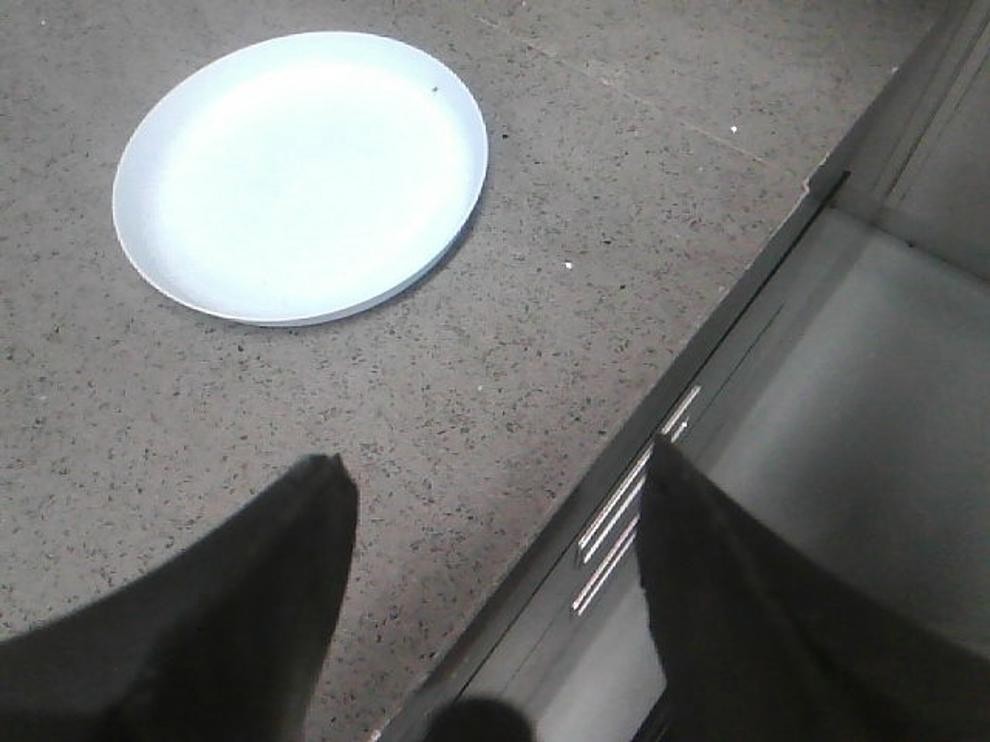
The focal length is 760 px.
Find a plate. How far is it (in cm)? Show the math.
Pixel: (303, 176)
Edge pixels: (115, 179), (483, 179)
Span in the image = 483 - 115 = 368 px
True span ≈ 18.3 cm
Depth = focal length × true span / span in the image = 760 × 18.3 / 368 = 37.8 cm
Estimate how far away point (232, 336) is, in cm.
35.0
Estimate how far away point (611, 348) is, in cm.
33.3
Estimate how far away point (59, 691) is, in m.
0.061
